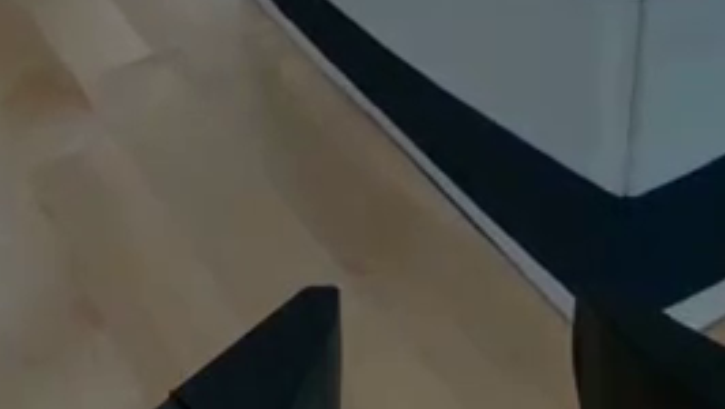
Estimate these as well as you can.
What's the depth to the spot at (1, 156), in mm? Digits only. 422
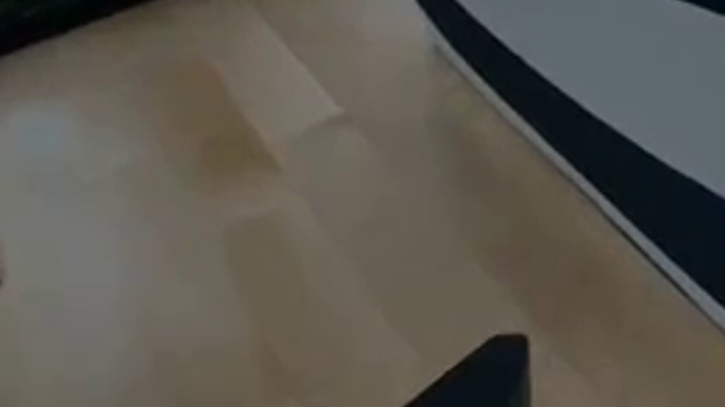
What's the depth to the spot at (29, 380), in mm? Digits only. 393
